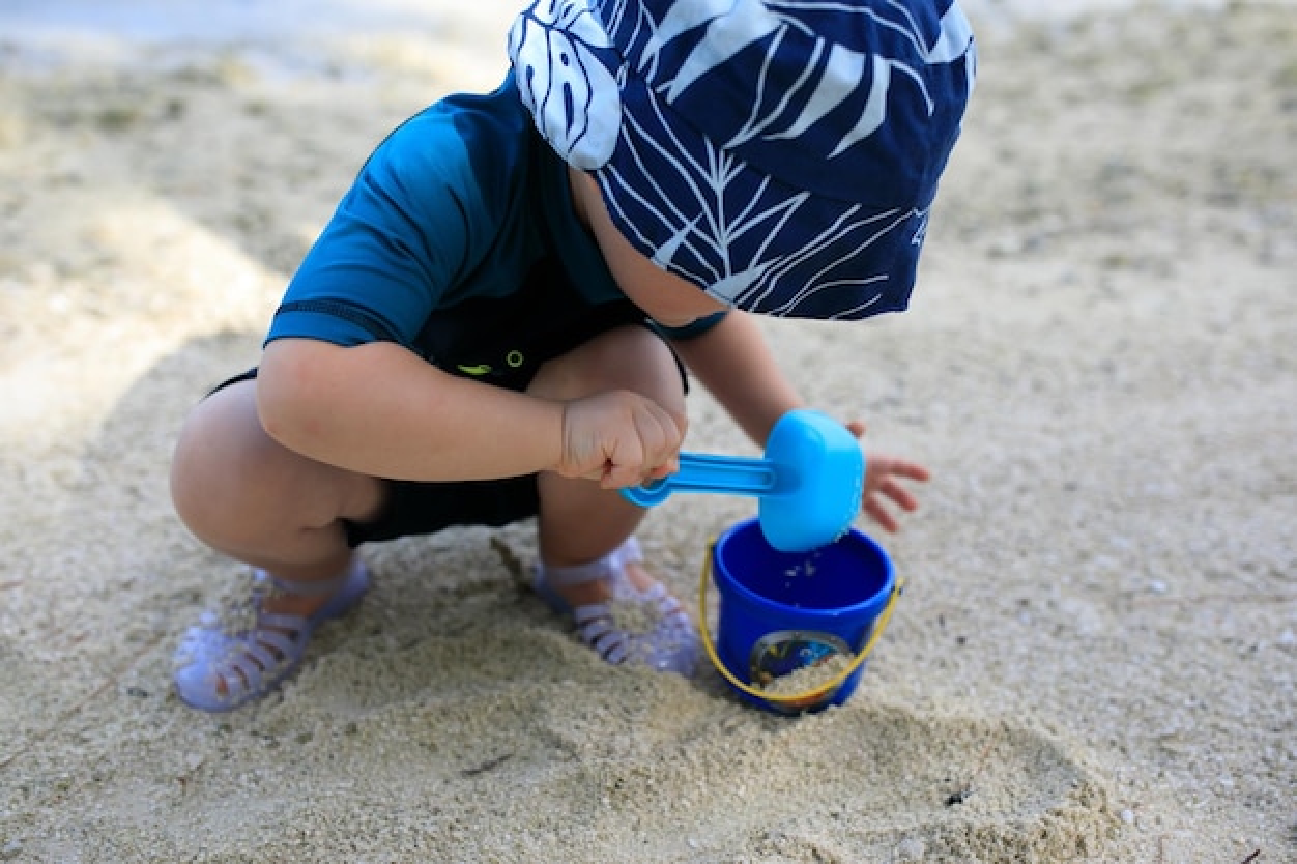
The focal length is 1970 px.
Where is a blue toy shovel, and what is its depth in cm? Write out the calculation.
Position in the image: (782, 481)
Edge pixels: (622, 490), (862, 477)
Apparent size = sqrt((862 - 622)**2 + (490 - 477)**2) = 240 px
Physical size ~ 15.5 cm
Depth = focal length * physical size / apparent size = 1970 * 15.5 / 240 = 127.2 cm
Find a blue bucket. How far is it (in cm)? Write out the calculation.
Position in the image: (796, 616)
Edge pixels: (707, 647), (896, 583)
Apparent size = sqrt((896 - 707)**2 + (647 - 583)**2) = 200 px
Physical size ~ 13.1 cm
Depth = focal length * physical size / apparent size = 1970 * 13.1 / 200 = 129.0 cm
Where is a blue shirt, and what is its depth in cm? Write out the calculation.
Position in the image: (442, 228)
Edge pixels: (268, 336), (566, 166)
Apparent size = sqrt((566 - 268)**2 + (336 - 166)**2) = 343 px
Physical size ~ 20.1 cm
Depth = focal length * physical size / apparent size = 1970 * 20.1 / 343 = 115.4 cm
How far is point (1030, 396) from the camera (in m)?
1.746
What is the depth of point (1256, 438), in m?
1.658
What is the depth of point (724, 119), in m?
1.042
